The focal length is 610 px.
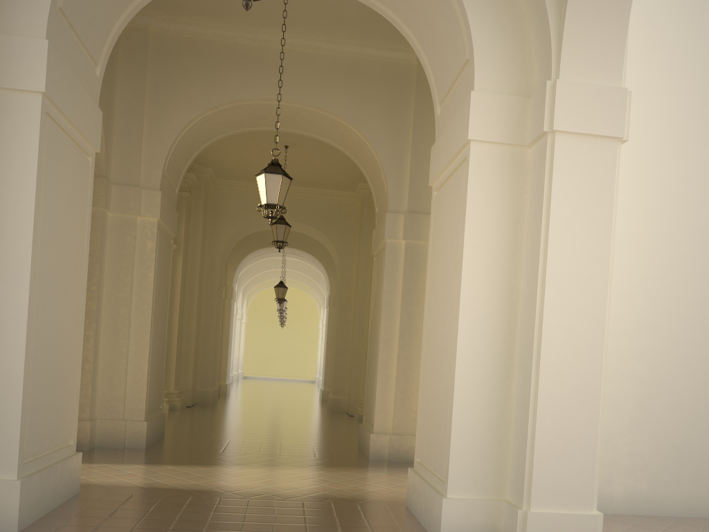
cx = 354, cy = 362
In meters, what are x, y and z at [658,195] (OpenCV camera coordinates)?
(3.53, -1.94, 7.04)

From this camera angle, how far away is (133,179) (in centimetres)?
926

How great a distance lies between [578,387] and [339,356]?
44.0 ft

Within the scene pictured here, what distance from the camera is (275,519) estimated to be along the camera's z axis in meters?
5.83

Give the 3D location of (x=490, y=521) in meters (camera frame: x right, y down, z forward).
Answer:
(1.20, 1.40, 5.35)

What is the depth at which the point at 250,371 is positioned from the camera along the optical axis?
44315 millimetres

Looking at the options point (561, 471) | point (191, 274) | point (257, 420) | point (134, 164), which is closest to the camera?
point (561, 471)

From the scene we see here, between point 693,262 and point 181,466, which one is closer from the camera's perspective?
point 693,262

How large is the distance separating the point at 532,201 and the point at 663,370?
3110 mm

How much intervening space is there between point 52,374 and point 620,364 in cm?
602

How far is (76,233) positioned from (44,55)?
5.27 feet

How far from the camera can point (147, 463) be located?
27.0 ft

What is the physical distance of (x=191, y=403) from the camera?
670 inches

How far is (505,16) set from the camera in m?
5.37

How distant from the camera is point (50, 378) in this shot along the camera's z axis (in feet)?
18.1

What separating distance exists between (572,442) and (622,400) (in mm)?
2346

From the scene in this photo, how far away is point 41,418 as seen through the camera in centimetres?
536

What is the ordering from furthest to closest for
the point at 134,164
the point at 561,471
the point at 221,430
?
1. the point at 221,430
2. the point at 134,164
3. the point at 561,471

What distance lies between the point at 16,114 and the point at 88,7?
1.45m

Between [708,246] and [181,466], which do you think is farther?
[181,466]

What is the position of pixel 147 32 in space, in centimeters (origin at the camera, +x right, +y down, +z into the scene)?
(-316, -505, 927)

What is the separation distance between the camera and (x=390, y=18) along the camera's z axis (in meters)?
6.60

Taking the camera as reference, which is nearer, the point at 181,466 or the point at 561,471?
the point at 561,471
